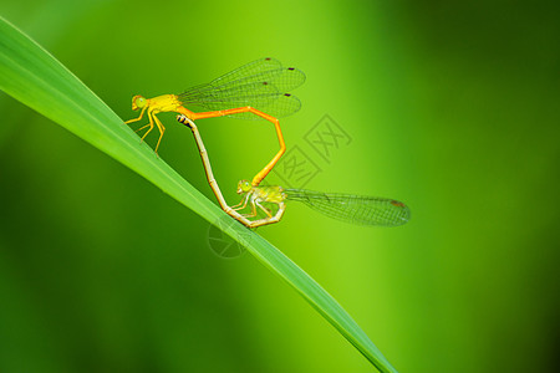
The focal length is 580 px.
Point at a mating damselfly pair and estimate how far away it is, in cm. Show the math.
Position in the image: (270, 106)
Opposite edges: (136, 96), (395, 225)
Apparent size = sqrt((395 - 136)**2 + (225 - 96)**2) = 289 px
Physical size ~ 4.6 cm
Depth = focal length * physical size / apparent size = 580 * 4.6 / 289 = 9.2 cm
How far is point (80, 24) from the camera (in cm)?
9.4
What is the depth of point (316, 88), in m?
0.098
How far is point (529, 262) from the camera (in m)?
0.112
